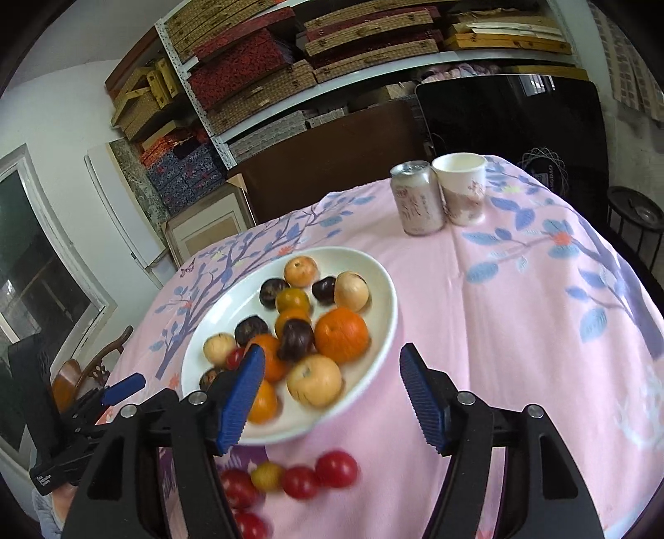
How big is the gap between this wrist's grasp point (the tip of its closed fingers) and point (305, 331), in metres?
0.076

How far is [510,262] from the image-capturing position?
0.222m

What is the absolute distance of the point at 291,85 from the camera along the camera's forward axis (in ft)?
2.689

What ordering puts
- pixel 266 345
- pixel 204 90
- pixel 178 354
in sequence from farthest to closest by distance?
pixel 204 90
pixel 178 354
pixel 266 345

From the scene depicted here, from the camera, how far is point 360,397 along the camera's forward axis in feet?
0.644

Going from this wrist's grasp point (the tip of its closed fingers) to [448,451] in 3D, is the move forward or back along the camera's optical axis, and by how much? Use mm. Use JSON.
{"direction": "back", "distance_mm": 69}

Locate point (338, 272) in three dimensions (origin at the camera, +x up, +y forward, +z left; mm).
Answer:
(13, 316, -6)

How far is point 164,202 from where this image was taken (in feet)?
4.348

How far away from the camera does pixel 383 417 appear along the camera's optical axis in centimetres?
17.5

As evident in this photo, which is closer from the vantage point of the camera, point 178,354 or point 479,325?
point 479,325

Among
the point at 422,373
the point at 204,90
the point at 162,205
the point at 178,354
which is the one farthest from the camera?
the point at 162,205

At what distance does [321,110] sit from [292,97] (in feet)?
0.588

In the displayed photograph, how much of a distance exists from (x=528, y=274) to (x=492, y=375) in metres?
0.115

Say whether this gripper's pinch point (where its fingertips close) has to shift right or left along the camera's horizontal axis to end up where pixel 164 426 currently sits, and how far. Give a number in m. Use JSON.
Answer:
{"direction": "left", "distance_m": 0.057}

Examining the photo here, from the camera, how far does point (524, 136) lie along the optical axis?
687 millimetres

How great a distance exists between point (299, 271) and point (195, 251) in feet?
4.085

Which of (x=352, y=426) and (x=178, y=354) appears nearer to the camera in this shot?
(x=352, y=426)

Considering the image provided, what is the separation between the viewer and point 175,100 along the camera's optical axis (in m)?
0.928

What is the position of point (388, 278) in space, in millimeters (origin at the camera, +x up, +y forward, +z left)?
(4, 240, -52)

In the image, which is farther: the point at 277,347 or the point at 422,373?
the point at 277,347

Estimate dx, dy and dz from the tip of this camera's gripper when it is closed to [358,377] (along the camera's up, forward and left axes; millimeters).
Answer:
(-40, 67, -19)

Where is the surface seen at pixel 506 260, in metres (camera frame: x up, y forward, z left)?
(0.025, 0.228, -0.185)

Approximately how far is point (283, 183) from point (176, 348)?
0.933 m

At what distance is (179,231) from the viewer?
4.167ft

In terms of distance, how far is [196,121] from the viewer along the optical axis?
129.7 cm

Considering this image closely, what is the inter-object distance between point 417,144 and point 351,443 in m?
1.067

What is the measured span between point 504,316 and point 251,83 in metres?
1.155
